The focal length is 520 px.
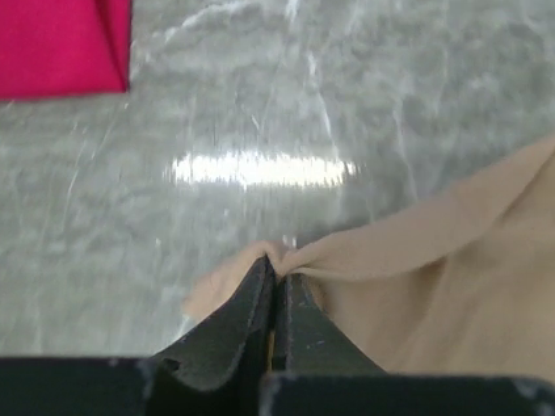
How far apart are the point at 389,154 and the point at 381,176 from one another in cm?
1.1

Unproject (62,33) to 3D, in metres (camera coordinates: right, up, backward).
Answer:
(-0.104, 0.085, -0.253)

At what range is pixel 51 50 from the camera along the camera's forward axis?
0.838 ft

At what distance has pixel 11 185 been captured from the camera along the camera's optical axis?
283 mm

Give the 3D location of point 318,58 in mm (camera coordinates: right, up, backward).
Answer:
(20, 73, -251)

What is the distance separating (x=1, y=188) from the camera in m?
0.284

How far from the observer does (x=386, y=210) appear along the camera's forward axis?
0.817 ft

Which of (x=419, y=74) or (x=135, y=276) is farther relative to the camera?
(x=135, y=276)

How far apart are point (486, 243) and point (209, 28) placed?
17.1 cm

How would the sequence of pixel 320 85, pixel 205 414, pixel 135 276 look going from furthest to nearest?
1. pixel 135 276
2. pixel 320 85
3. pixel 205 414

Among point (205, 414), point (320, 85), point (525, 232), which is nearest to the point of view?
point (205, 414)

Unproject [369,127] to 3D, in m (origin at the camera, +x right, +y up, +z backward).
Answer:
(0.045, 0.039, -0.249)

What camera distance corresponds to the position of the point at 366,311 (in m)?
0.244

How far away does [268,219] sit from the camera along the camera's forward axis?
259 mm

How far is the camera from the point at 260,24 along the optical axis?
25.6 cm

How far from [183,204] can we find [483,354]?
0.537ft

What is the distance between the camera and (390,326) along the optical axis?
24.3cm

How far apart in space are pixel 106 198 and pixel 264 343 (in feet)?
0.672

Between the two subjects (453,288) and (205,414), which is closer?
(205,414)

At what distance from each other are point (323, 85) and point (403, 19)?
4.9 cm

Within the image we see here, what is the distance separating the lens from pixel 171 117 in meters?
0.266

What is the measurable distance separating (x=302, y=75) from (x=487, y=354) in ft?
0.523

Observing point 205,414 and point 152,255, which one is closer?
point 205,414
